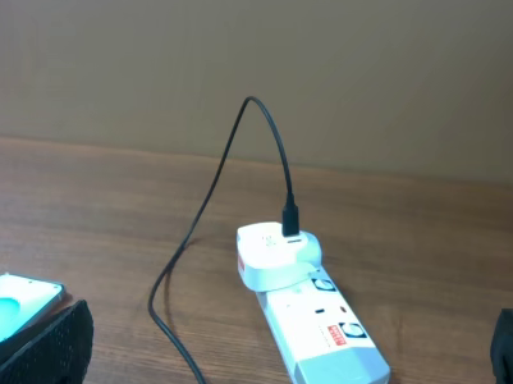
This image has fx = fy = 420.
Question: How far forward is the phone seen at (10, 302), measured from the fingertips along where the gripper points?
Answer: 19.1 cm.

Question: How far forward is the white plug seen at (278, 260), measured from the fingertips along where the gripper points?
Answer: 20.8 cm.

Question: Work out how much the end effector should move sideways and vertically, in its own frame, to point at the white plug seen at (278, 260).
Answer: 1.3 cm left, 13.3 cm down.

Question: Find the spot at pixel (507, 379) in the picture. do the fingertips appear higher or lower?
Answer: Higher.

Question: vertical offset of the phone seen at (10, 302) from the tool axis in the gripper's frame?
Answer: 16.5 cm down.

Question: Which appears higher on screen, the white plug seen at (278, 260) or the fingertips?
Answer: The white plug seen at (278, 260).

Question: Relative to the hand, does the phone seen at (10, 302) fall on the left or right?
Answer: Left.

